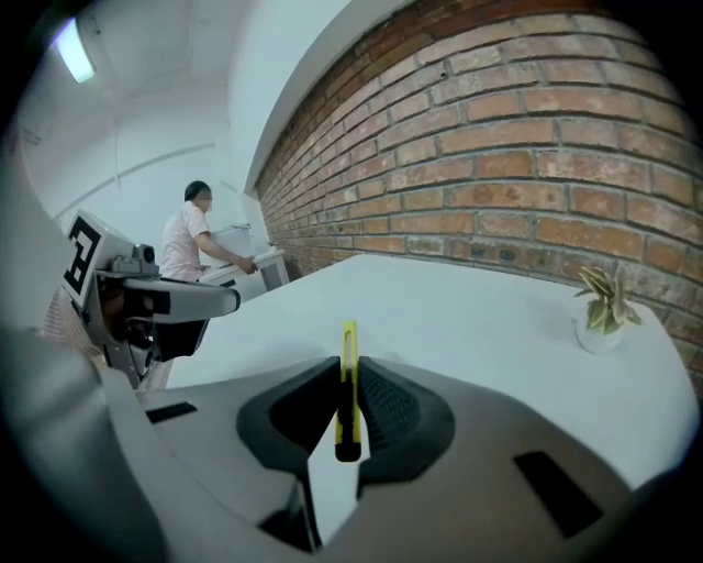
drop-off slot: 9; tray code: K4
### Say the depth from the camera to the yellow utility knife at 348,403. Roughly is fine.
10 cm

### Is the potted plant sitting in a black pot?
No, the plant's pot is white.

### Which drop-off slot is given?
Slot 9

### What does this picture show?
A fisheye view from a gripper holding a yellow and black tool over a white table beside a brick wall, with a small plant on the table and a person in the background.

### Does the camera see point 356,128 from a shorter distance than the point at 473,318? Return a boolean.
False

